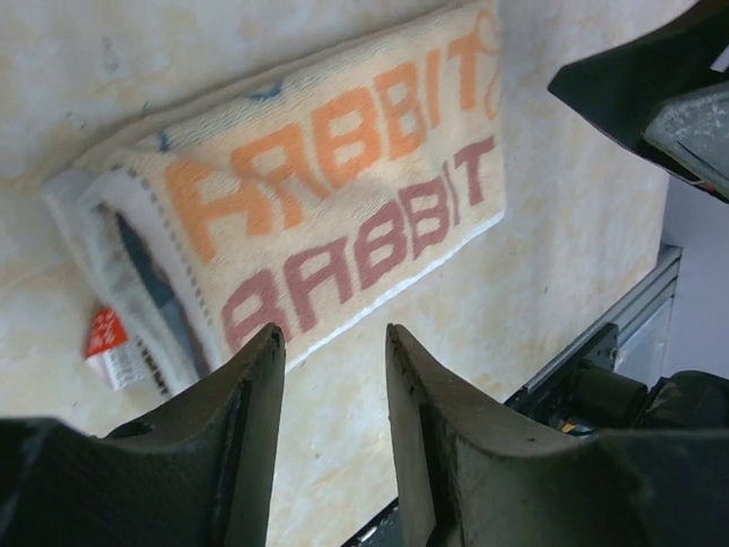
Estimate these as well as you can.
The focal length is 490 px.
Taking depth into account, pixel (330, 487) and pixel (313, 287) are 14.7 centimeters apart.
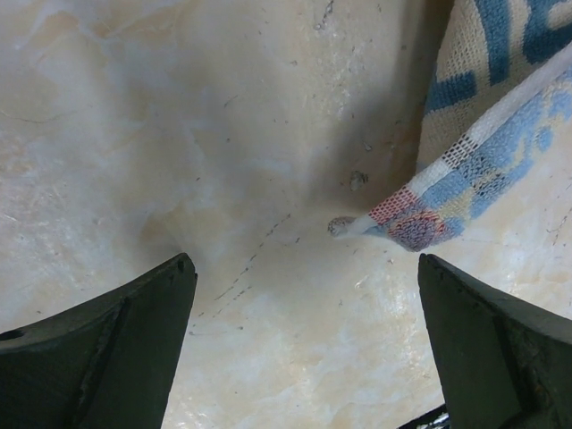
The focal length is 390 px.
Taking depth into account, pixel (121, 51) and pixel (426, 121) are 10.7 centimeters apart.
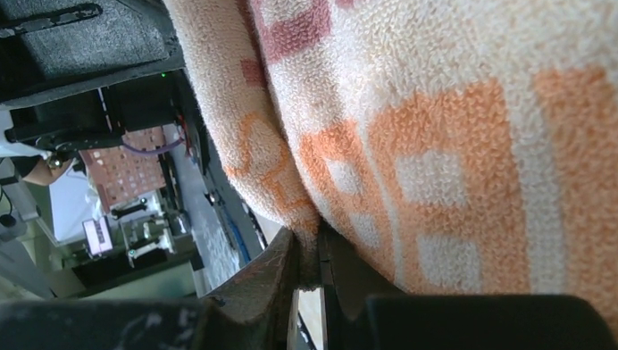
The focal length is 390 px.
Taking depth into account, pixel (153, 79) and pixel (112, 104) are 4.9 centimeters apart.
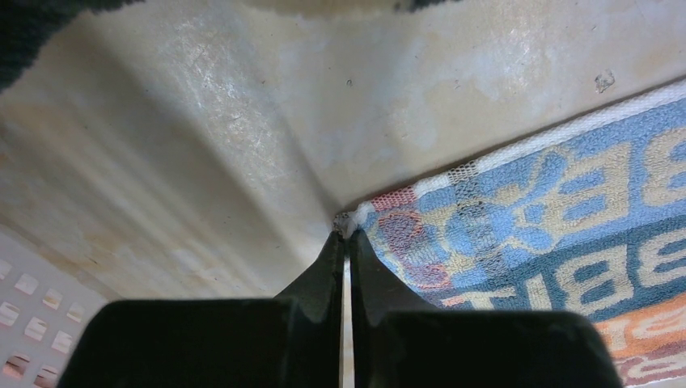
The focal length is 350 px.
Taking depth into account, pixel (426, 358) and pixel (638, 255) are 18.4 centimeters apart.
